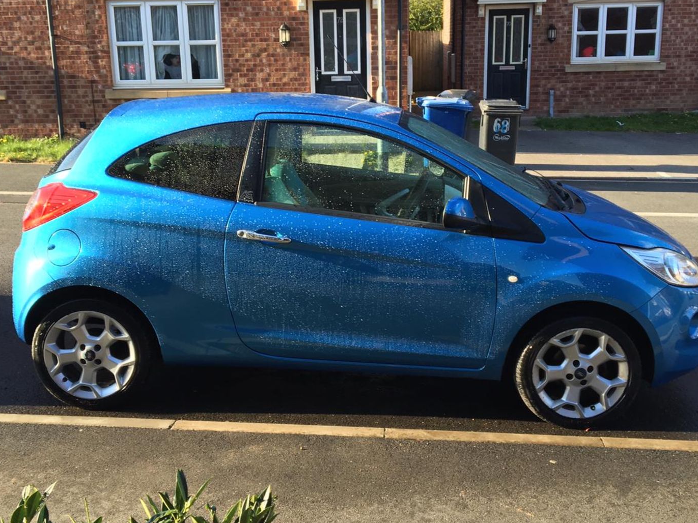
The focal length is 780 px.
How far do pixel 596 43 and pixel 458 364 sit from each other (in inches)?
629

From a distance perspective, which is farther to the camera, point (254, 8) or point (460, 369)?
point (254, 8)

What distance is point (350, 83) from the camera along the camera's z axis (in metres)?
14.7

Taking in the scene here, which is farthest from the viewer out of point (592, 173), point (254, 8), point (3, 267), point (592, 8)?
point (592, 8)

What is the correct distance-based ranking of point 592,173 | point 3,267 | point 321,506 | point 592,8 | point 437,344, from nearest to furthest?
point 321,506
point 437,344
point 3,267
point 592,173
point 592,8

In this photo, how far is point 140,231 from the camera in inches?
161

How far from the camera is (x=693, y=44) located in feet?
58.7

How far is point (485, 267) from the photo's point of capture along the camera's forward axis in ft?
12.9

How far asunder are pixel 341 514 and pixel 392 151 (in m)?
1.84

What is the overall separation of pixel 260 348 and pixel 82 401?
1022mm

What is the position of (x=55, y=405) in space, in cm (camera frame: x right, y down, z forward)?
(-163, 80, 441)

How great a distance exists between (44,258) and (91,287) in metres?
0.30

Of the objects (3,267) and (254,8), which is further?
(254,8)

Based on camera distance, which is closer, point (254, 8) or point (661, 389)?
point (661, 389)

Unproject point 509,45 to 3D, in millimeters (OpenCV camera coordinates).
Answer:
(3810, -5147, 18274)

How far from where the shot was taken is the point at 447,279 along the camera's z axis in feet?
12.9

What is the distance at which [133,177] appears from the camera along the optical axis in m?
4.19

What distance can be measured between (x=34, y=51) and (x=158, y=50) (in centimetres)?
234

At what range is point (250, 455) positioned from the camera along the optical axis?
3.86m

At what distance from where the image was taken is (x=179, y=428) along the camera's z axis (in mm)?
4133

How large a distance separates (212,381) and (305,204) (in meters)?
1.36

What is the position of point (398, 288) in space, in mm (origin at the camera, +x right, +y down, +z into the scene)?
(252, 137, 3978)

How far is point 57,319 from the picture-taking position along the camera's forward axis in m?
4.22
